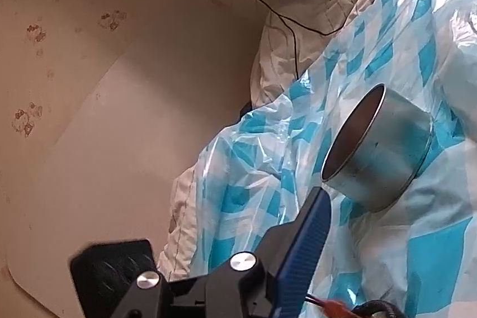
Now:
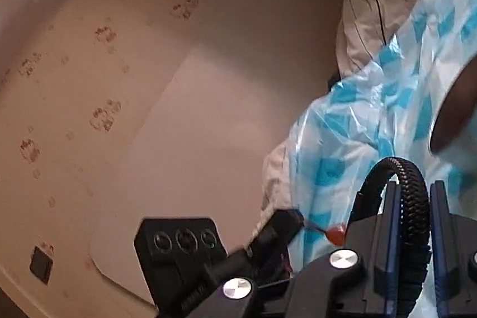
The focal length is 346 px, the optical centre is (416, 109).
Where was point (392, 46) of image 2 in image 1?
[303, 81]
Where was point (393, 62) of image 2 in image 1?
[303, 96]
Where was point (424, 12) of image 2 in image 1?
[336, 49]
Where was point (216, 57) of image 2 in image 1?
[136, 75]
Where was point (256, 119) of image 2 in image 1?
[169, 142]
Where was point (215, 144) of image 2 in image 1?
[127, 163]
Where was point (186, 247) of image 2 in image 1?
moved
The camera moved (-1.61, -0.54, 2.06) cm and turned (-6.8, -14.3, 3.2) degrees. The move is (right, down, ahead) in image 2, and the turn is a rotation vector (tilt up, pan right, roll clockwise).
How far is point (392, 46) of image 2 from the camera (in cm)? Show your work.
Same point in image 1: (303, 81)
Lens distortion: small
Without the rotation = (303, 81) rotated by (6.8, 14.3, -3.2) degrees = (390, 45)
Shift in x = 390 − 392 = -2 px, too small to triangulate
Estimated depth ≈ 81.4 cm
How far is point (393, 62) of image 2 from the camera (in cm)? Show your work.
Same point in image 1: (303, 96)
Lens distortion: small
Without the rotation = (303, 96) rotated by (6.8, 14.3, -3.2) degrees = (391, 60)
Shift in x = 391 − 393 = -2 px, too small to triangulate
Estimated depth ≈ 78.8 cm
